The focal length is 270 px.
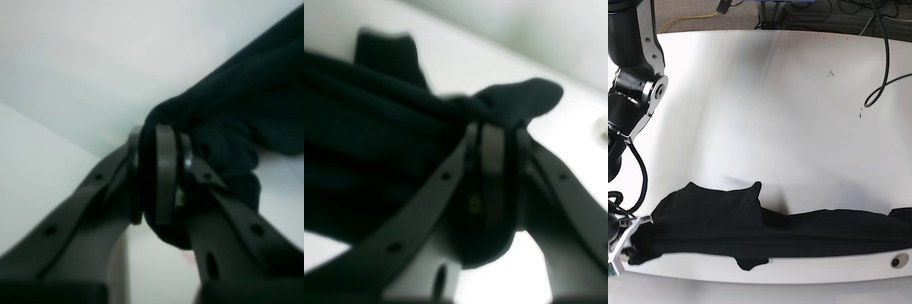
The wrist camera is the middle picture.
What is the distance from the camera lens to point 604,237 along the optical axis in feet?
0.175

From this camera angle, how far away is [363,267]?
5.6 cm

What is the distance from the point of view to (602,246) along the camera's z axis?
5.1cm

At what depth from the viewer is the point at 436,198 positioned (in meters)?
0.077

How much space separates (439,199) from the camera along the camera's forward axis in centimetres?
7.6

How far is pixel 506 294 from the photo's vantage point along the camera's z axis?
1.241 ft
